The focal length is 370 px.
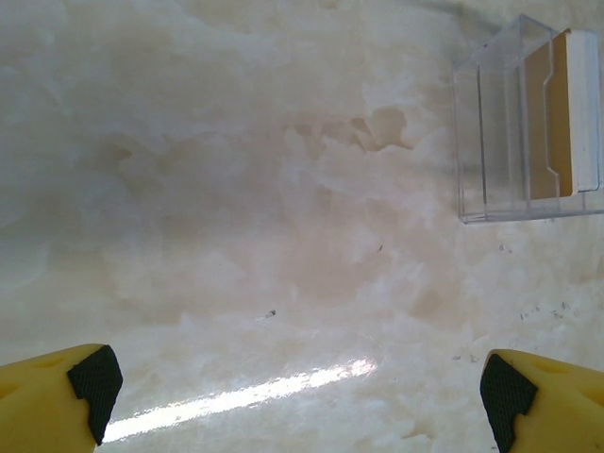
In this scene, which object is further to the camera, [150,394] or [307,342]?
[307,342]

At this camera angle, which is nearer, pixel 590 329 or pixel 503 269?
pixel 503 269

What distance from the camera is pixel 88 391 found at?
0.082 metres

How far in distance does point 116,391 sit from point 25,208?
0.108m

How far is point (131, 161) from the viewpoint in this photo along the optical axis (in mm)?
174

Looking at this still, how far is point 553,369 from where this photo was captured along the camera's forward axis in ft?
0.251

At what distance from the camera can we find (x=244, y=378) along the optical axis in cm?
19.4

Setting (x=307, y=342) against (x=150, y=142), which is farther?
(x=307, y=342)

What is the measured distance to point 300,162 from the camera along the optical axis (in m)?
0.206

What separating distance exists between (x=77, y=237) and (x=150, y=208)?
0.034 metres

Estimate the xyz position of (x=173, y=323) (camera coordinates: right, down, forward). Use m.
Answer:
(-0.060, 0.046, 0.180)

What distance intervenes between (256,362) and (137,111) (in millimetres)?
139

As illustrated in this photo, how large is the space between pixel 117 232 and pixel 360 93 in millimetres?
155

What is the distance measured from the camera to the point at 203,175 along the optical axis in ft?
0.611

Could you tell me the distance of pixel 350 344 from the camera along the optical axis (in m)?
0.218

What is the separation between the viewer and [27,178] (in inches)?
6.23

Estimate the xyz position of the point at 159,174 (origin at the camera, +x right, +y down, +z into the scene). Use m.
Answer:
(-0.066, -0.027, 0.178)
